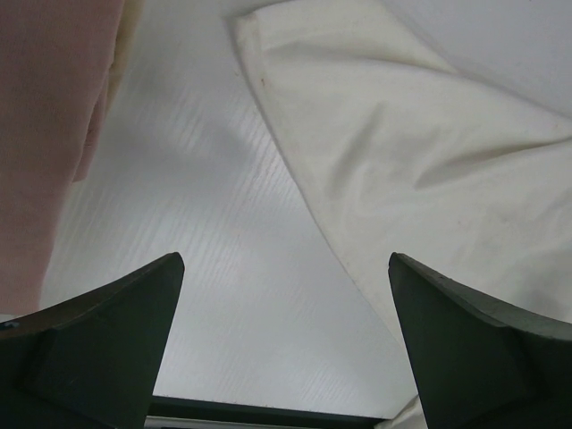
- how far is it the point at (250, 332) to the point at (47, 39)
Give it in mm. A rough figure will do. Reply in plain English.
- About 217mm apart.
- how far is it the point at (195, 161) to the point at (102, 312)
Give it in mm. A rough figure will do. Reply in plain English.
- About 136mm apart.
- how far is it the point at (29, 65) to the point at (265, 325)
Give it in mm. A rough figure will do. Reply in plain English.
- About 215mm apart.
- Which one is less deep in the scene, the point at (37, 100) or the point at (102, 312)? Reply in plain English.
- The point at (102, 312) is closer to the camera.
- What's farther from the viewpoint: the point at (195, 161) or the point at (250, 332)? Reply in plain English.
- Probably the point at (250, 332).
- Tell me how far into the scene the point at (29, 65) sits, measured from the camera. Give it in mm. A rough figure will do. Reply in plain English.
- Approximately 126mm.
